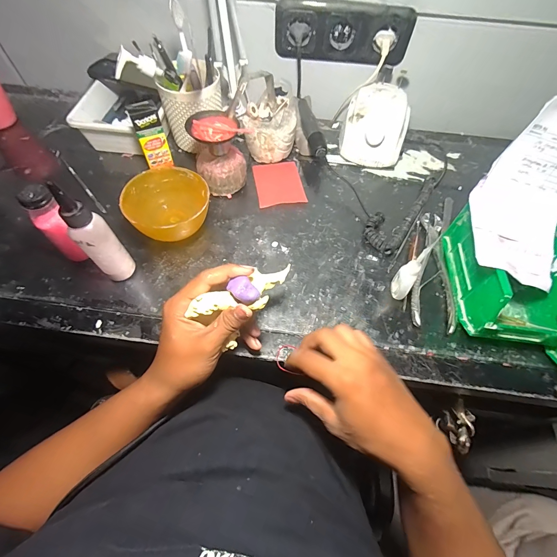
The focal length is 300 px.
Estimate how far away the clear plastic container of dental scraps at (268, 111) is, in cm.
49.9
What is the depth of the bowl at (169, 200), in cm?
42.4
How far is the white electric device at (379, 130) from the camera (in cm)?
53.3
